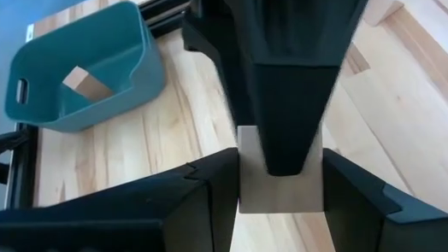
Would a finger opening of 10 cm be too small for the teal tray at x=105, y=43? Yes
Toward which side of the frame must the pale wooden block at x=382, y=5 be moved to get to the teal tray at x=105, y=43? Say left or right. left
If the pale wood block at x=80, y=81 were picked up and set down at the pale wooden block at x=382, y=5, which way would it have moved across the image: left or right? right
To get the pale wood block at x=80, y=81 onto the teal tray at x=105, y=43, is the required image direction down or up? up
